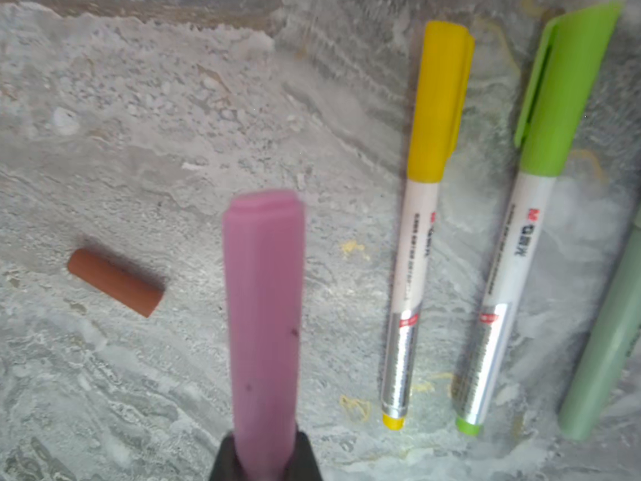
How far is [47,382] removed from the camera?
0.187 meters

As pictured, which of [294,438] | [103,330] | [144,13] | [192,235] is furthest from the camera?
[103,330]

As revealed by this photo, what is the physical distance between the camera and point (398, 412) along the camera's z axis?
6.36 inches

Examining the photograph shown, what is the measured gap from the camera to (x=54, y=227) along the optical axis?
0.151 m

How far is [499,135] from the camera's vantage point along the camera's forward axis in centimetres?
13.0

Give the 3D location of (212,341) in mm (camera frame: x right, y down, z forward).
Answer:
(-50, 43, 168)

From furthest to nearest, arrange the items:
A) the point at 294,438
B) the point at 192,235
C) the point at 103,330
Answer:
the point at 103,330 → the point at 192,235 → the point at 294,438

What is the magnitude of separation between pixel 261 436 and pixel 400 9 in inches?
4.52

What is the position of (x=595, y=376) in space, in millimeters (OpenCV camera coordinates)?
(94, 45, 150)

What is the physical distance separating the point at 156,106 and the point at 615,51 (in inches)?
5.55

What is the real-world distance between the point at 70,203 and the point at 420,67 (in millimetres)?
142

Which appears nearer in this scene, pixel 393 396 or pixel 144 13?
pixel 144 13

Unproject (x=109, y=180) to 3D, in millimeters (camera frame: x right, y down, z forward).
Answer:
(-86, -23, 142)

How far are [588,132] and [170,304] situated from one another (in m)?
0.161

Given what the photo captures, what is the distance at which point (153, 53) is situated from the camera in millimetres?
124

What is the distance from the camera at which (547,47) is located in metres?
0.116

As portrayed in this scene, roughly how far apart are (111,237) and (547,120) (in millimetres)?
159

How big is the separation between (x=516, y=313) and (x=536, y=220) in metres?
0.033

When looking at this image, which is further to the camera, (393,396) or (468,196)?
(393,396)

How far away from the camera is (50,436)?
203mm

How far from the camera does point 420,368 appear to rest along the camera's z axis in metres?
0.166

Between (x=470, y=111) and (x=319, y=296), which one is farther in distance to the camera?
(x=319, y=296)

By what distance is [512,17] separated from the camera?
118 millimetres
